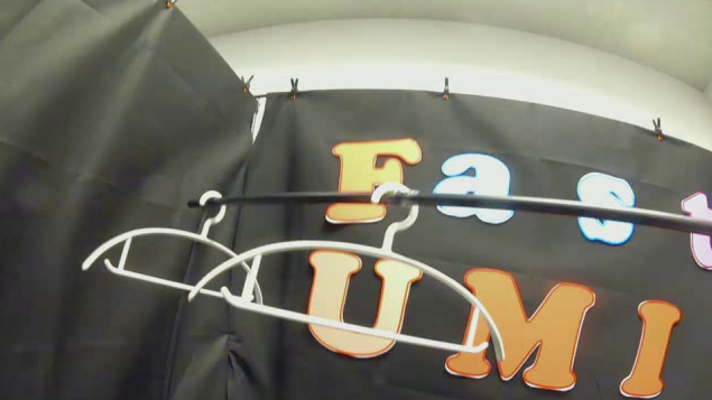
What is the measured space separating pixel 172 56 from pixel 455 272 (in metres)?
0.977

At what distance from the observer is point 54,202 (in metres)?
0.485

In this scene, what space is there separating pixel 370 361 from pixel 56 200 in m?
0.830

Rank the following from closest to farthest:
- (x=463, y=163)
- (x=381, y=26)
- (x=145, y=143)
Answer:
(x=145, y=143), (x=463, y=163), (x=381, y=26)

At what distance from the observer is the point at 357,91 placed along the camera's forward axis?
1241mm

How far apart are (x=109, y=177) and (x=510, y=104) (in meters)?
1.134

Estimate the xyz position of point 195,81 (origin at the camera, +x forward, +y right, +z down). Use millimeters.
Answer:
(926, -443, -421)

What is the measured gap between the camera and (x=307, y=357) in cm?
86.6

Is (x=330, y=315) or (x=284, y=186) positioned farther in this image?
(x=284, y=186)

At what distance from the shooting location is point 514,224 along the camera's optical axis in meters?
0.867

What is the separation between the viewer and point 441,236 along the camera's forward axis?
0.899 m

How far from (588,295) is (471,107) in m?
0.717

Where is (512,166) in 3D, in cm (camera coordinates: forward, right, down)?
(95.0, 44.0, -12.9)

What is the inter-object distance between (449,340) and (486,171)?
0.516m

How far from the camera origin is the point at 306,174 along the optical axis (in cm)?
111.1

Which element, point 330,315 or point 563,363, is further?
point 330,315

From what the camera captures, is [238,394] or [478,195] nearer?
[478,195]

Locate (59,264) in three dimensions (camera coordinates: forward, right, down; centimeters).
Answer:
(48.3, -53.8, 9.5)

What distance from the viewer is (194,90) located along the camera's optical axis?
926mm

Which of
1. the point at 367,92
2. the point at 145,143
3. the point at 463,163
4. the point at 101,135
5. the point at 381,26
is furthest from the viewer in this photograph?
the point at 381,26

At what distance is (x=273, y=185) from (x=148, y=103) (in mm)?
513

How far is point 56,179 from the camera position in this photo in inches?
19.28

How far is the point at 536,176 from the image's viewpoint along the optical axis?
91.8 centimetres
